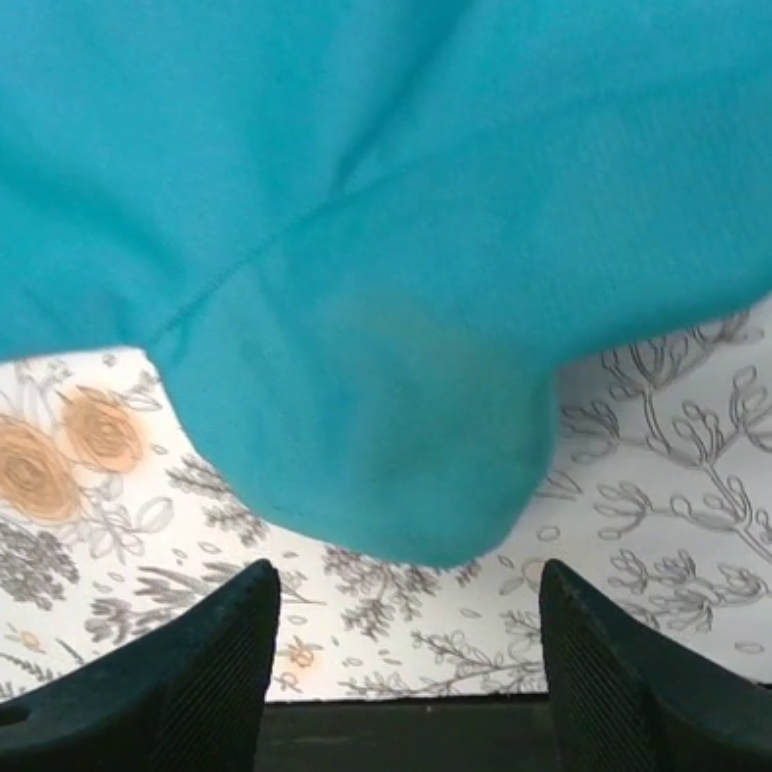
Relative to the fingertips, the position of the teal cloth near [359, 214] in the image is higher.
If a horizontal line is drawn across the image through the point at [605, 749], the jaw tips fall above it.
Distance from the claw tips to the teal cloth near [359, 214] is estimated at 2.9 inches.
